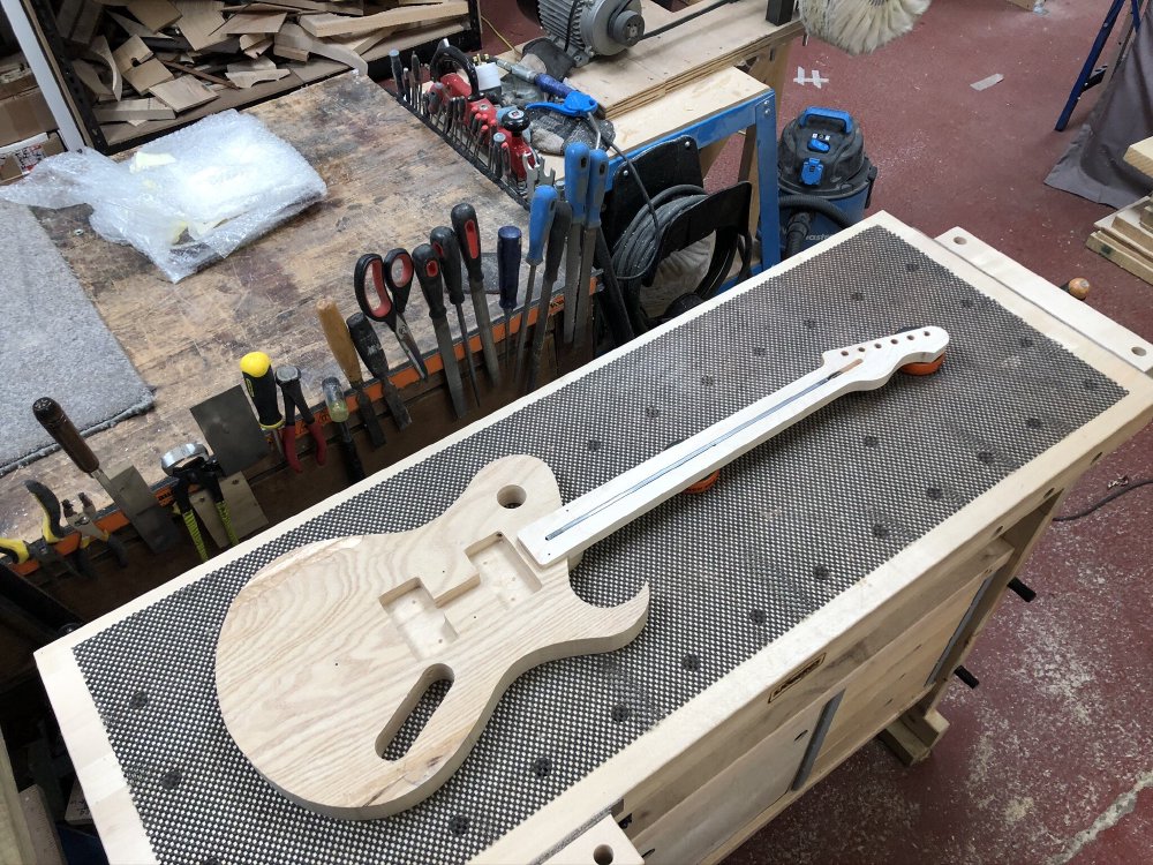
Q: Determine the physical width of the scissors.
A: 0.08 m
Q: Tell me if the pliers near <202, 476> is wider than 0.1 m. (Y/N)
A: N
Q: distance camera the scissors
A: 1.64 m
